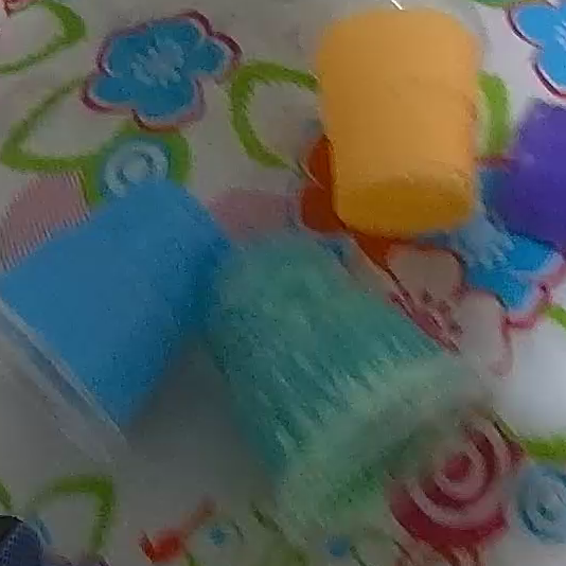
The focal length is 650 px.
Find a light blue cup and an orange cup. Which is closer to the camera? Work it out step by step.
Light blue cup: at (101, 307), depth ≈ 18.8 cm
Orange cup: at (401, 73), depth ≈ 22.0 cm
Compare the depths: 18.8 < 22.0
Closer: light blue cup
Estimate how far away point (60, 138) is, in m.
0.29
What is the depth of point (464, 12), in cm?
31.4
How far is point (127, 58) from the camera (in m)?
0.31
